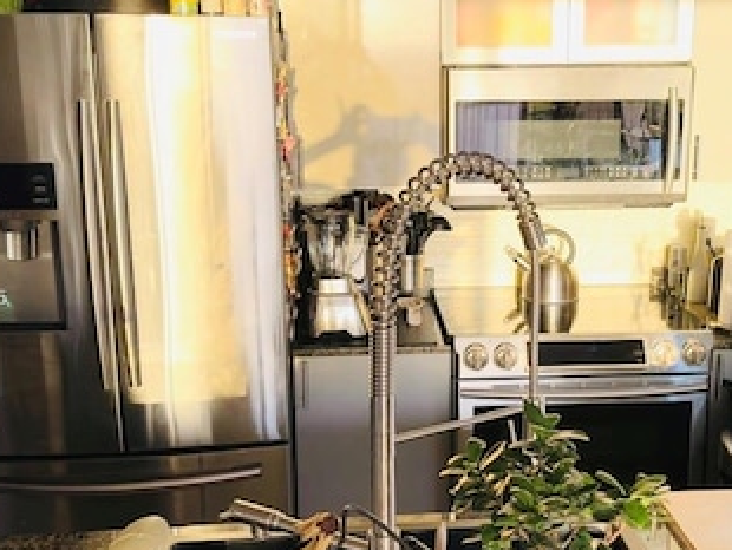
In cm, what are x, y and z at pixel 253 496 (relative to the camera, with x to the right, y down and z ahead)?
(-31, 63, 304)

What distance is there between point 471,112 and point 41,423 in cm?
153

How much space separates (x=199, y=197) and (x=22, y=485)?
3.04 ft

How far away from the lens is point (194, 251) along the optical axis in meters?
2.84

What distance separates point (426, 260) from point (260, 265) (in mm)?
971

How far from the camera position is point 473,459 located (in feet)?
3.90

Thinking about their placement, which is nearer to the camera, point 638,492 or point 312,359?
point 638,492

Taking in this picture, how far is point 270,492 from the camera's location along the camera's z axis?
3.05 metres

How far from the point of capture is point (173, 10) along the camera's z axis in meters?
2.81

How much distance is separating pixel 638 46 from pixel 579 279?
2.90ft

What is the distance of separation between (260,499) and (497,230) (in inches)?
50.2

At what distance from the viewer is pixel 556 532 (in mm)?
1087

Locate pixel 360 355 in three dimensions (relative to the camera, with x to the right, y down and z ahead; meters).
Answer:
(-0.01, 0.23, 3.09)

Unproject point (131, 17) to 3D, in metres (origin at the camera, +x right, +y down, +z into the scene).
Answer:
(-0.58, -0.64, 2.72)

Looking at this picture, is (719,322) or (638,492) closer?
(638,492)

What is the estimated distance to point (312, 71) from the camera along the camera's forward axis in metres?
3.27

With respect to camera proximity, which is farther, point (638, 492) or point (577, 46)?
point (577, 46)

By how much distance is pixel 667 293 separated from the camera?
361cm

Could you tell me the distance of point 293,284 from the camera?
3233 millimetres

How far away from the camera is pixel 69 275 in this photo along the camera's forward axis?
2.85 m

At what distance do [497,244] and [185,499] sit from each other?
55.2 inches
